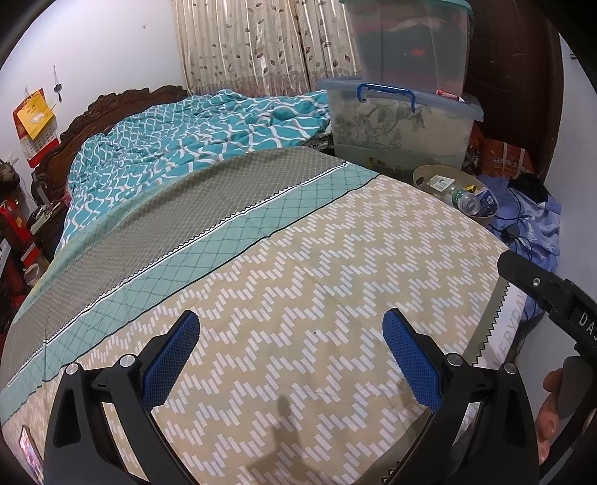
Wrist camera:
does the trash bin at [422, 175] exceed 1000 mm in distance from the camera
No.
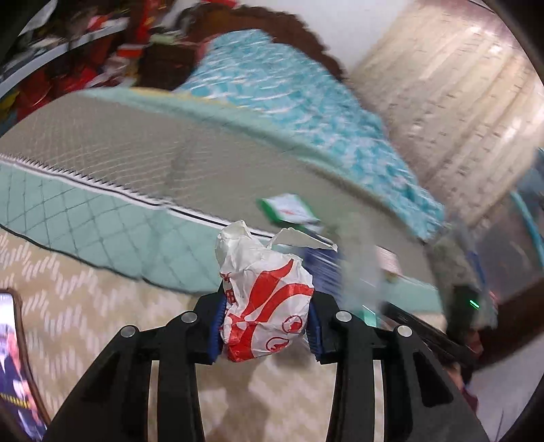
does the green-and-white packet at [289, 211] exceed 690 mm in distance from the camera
No.
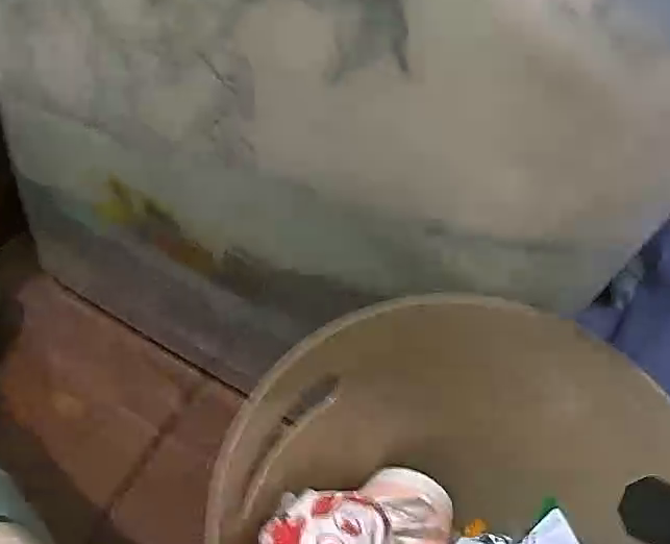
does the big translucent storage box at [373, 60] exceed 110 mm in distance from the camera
Yes.
